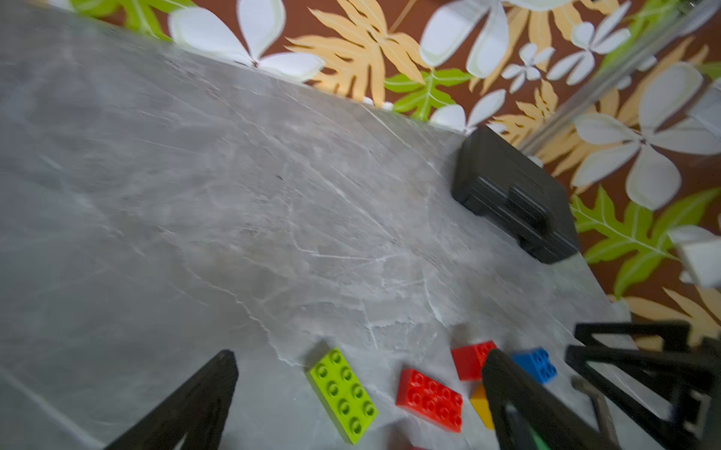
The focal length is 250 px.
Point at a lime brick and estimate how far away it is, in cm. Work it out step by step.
Position in the image: (344, 397)
Opposite edges: (325, 407), (362, 385)
Size in pixels = √((362 − 325)² + (407 − 385)²) = 43 px
Real size ≈ 3.4 cm
Distance = focal length × real size / size in pixels = 250 × 3.4 / 43 = 19.8 cm
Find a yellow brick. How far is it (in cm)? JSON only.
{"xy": [477, 400], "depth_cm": 28.3}
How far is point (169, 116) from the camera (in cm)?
29.8
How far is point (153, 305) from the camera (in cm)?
20.7
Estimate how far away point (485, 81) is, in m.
0.542
